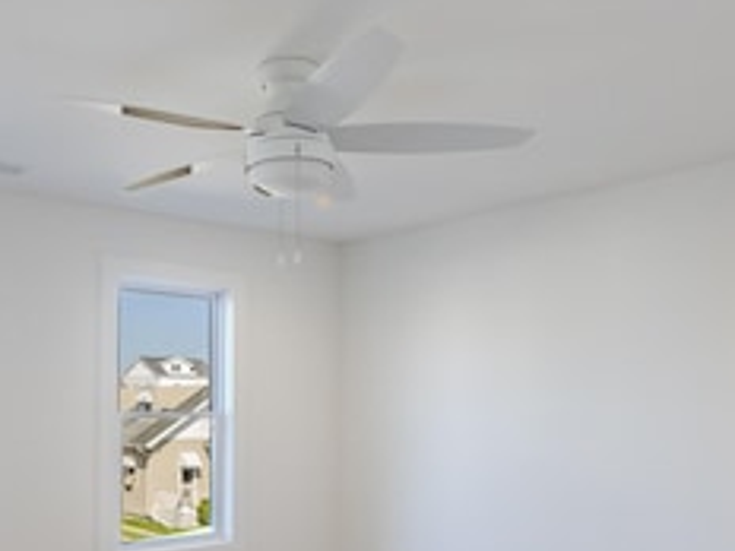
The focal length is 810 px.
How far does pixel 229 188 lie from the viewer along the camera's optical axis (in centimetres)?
369

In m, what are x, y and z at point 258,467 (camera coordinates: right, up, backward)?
(-0.64, -1.12, -4.46)

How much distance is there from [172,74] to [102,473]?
7.04 ft

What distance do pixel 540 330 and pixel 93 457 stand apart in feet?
7.48

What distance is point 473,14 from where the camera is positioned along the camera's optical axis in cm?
223

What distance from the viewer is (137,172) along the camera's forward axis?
3.42 m

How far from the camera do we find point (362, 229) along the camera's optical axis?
471cm

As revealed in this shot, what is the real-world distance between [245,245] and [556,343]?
1722 millimetres

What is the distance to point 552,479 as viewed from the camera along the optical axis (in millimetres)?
3971

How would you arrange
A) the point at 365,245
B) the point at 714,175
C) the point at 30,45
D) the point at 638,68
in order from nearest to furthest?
the point at 30,45 < the point at 638,68 < the point at 714,175 < the point at 365,245

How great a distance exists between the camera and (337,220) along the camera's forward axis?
4457 millimetres

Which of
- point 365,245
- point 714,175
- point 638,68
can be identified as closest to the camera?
point 638,68

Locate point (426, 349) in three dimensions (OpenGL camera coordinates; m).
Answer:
(0.29, -0.45, -4.57)

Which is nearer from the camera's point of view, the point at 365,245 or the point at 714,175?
the point at 714,175

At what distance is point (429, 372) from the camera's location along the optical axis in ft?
14.9

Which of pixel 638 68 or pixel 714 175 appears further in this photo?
pixel 714 175

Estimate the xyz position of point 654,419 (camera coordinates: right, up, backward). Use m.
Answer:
(1.21, -0.67, -3.71)

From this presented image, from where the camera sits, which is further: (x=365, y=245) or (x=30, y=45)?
(x=365, y=245)

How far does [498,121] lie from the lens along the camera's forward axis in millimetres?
2995

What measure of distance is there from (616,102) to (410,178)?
3.36 feet

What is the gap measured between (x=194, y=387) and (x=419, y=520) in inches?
58.0

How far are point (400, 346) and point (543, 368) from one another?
2.95ft

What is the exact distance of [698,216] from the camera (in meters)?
3.70
